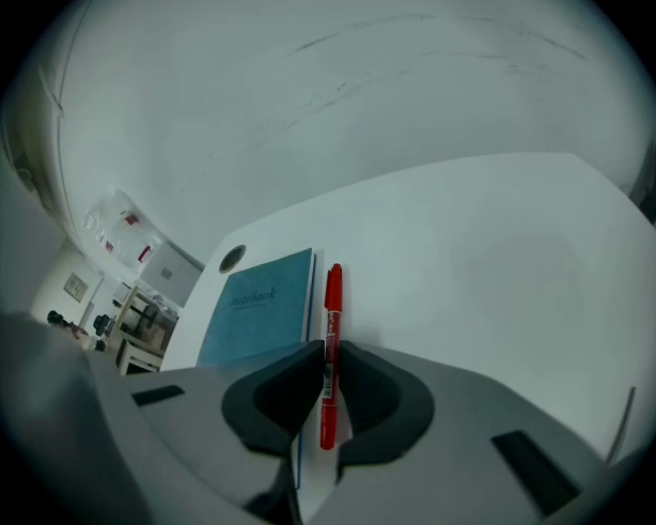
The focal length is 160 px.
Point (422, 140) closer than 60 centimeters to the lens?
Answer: yes
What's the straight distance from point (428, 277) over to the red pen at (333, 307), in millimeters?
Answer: approx. 83 millimeters
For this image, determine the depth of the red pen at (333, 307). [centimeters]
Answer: approx. 12.9 centimeters
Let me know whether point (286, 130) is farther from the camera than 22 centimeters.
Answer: yes
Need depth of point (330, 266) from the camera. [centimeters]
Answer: approx. 17.4 centimeters
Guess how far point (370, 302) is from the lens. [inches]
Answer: approx. 5.1 inches
